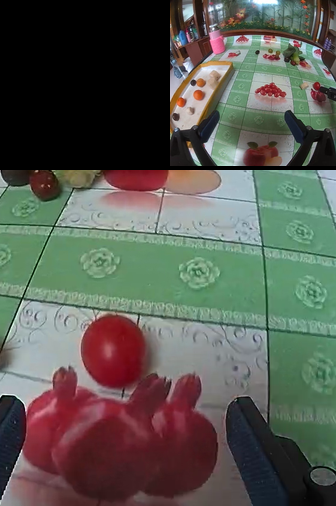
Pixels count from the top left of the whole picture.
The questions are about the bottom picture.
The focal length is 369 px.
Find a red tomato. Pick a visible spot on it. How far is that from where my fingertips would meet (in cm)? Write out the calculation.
Where the fingertips would meet: at (126, 407), depth: about 12.9 cm
Red tomato: at (112, 350), depth: about 15.1 cm
Ahead = object depth - fingertip depth = 15.1 - 12.9 = 2.2 cm
Right of the fingertips: about -0.5 cm
Down from the fingertips: about -1.8 cm
Distance = sqrt(ahead^2 + right^2 + down^2) = sqrt(2.2^2 + (-0.5)^2 + (-1.8)^2) = 2.9 cm
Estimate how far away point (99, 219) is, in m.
0.237
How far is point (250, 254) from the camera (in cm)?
21.0
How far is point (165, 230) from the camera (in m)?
0.226
